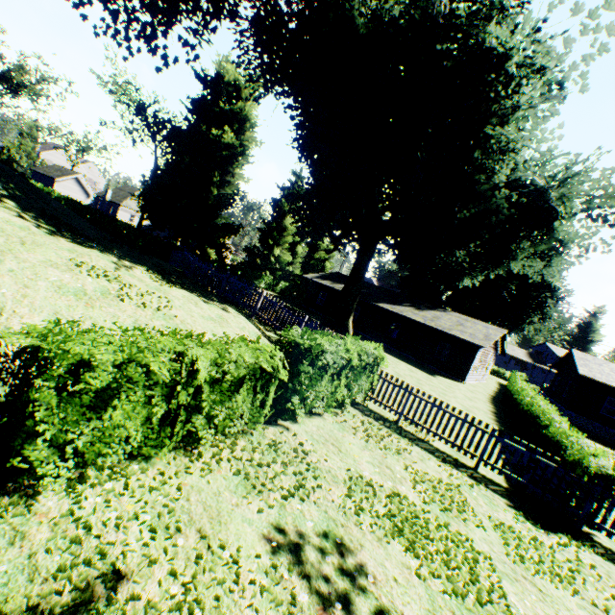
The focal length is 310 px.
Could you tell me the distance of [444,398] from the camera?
57.3 feet

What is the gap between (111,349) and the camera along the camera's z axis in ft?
11.9

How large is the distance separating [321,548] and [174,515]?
2.07m

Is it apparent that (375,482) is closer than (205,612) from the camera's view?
No

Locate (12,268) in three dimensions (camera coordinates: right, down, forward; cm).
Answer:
(-584, -77, 607)

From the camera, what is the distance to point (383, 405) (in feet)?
35.3

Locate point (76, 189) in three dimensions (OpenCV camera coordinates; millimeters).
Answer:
(-38071, -19392, 50656)

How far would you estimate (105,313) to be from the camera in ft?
22.2

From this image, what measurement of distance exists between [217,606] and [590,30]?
28.9 meters

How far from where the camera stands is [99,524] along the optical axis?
3.47 meters

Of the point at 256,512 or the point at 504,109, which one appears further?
the point at 504,109

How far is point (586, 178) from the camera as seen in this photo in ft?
58.1

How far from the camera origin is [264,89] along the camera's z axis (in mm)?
17609

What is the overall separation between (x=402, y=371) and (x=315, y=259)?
32.4 meters

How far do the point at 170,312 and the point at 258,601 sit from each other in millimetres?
6999

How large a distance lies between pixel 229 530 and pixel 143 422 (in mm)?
1852

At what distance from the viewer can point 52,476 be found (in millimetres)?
3814

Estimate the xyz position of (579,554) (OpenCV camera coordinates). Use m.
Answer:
(6.00, 5.45, 6.78)

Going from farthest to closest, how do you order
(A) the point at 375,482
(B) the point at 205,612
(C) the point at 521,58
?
(C) the point at 521,58 > (A) the point at 375,482 > (B) the point at 205,612

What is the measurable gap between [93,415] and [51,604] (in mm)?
1695

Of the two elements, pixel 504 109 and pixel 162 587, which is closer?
pixel 162 587

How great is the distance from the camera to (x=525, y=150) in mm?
19922

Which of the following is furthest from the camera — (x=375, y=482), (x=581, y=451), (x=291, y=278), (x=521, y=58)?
(x=291, y=278)
